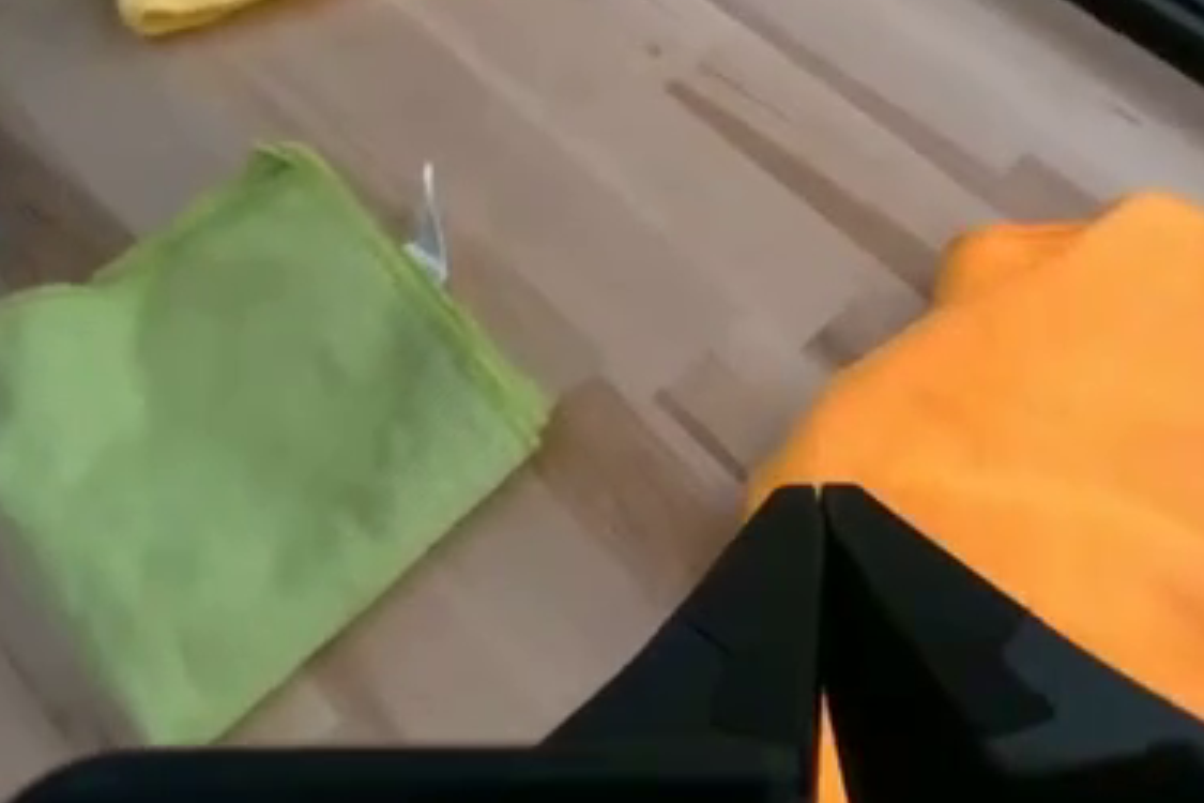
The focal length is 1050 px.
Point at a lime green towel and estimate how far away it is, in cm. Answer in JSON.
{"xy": [235, 415], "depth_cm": 34.4}
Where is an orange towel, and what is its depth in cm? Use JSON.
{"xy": [1183, 454], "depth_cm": 32.1}
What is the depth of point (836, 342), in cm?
35.0
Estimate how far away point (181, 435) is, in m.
0.342
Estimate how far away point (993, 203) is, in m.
0.373
